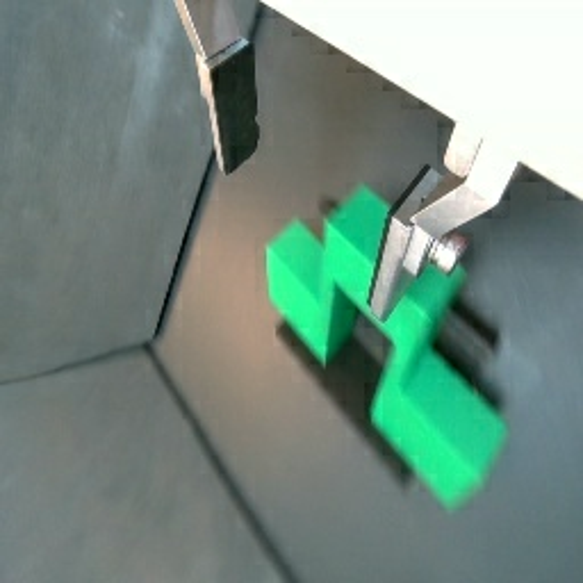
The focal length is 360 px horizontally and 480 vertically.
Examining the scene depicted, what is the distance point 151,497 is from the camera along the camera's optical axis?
0.346 meters

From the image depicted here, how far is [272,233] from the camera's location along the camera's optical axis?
0.314 metres

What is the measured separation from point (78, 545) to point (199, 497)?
0.381 feet

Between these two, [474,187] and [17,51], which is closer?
[474,187]

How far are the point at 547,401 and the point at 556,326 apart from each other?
1.33 inches

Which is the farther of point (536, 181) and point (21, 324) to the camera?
point (21, 324)

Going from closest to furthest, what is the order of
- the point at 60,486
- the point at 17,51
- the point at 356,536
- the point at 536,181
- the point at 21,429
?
the point at 536,181, the point at 356,536, the point at 17,51, the point at 60,486, the point at 21,429

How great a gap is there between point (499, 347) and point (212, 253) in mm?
253

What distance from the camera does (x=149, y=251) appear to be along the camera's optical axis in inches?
14.57

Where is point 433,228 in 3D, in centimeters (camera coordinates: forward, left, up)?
(10.3, -4.3, 1.3)

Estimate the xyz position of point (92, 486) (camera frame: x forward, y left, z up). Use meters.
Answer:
(0.354, 0.194, -0.148)

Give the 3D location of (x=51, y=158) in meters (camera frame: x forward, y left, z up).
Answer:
(0.334, 0.222, 0.095)

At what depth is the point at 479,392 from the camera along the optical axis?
0.227m

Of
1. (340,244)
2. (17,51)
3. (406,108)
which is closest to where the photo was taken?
(340,244)

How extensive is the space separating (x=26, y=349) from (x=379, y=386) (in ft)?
1.285

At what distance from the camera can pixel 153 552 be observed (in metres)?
0.326

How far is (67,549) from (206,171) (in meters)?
0.302

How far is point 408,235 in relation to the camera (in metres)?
0.107

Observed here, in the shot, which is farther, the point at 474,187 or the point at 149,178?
the point at 149,178

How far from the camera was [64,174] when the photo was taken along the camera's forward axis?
340 millimetres

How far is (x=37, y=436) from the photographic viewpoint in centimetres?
38.0

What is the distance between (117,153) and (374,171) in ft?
0.787

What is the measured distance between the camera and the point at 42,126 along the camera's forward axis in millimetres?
325
